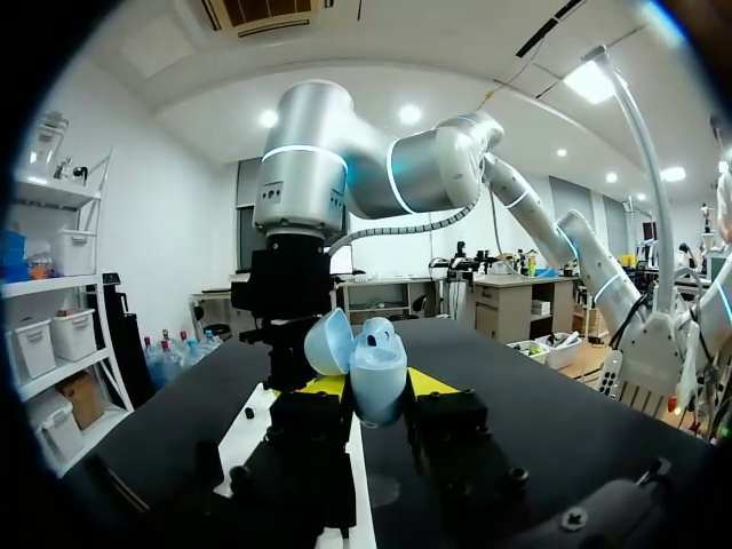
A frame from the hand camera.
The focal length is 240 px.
Between the point at [232, 462] and the point at [546, 291], which is at greater depth? Return JSON.
Answer:
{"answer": "point at [546, 291]"}
The point at [324, 343] — depth (m)? Return JSON.
Answer:
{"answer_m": 0.10}
Estimate depth: the point at [528, 165]. I need it in m. Return JSON.
Answer:
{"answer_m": 2.82}
Tell me the distance from the camera to the point at [247, 198]. I need it in m. Return JSON.
Answer:
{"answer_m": 2.84}
The point at [292, 168] or the point at [553, 197], farther from camera? Return JSON.
Answer:
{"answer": "point at [553, 197]"}
